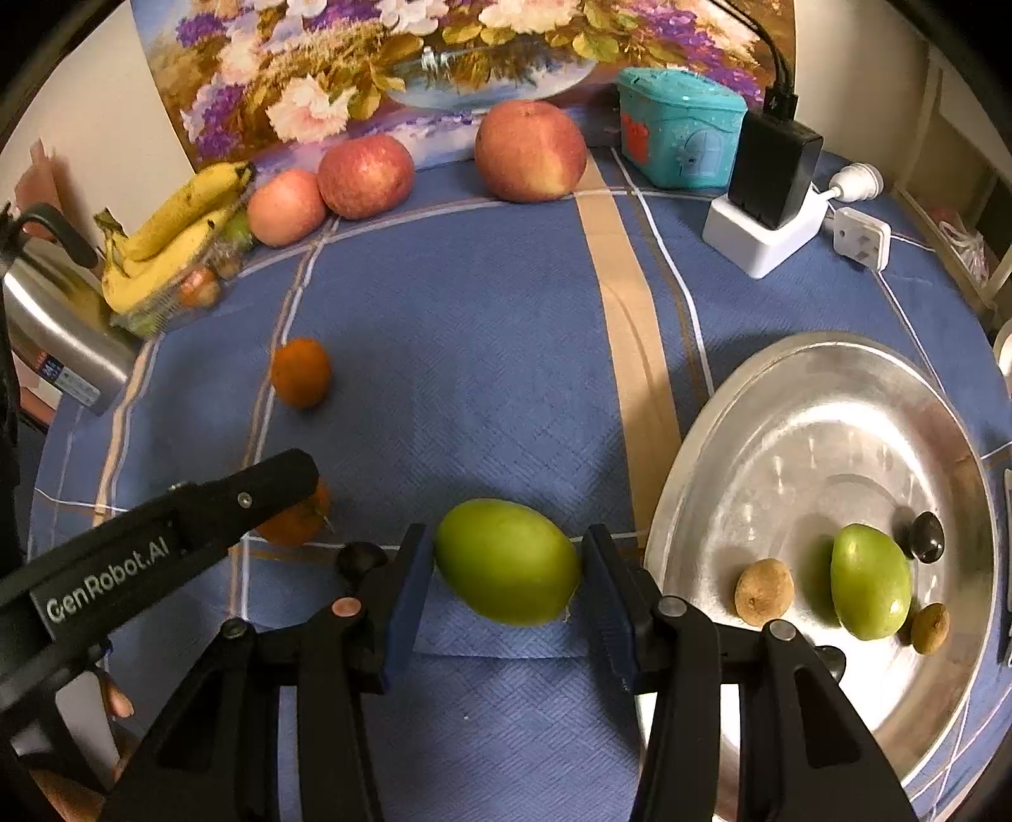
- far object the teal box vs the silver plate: the teal box
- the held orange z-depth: 131 mm
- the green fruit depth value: 111 mm
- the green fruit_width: 49 mm
